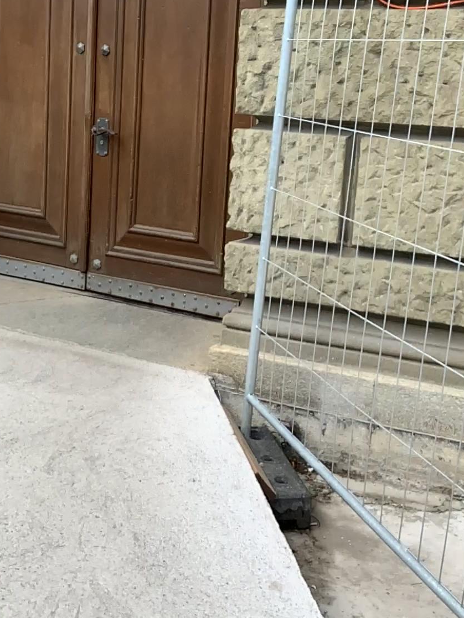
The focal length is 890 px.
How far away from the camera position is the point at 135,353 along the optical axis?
13.9 feet

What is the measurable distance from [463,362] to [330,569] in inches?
41.1

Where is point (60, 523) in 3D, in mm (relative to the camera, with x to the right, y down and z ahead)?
(-521, 649, 2744)

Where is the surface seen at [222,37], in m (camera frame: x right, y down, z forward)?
(-0.05, -1.43, 4.60)

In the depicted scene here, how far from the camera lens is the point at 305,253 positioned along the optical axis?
12.3 feet

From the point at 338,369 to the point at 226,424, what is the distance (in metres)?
0.56

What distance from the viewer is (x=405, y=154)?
3502 mm

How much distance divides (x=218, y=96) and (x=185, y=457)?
2211mm

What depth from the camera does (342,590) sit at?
2.95 meters

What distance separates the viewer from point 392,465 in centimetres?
373

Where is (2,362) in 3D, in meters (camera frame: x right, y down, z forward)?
(-1.05, 0.24, 4.06)

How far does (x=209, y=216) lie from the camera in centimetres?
478

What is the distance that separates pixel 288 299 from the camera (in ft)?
12.6

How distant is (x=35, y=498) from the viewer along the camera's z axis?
288 centimetres

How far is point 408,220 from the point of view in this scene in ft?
11.6
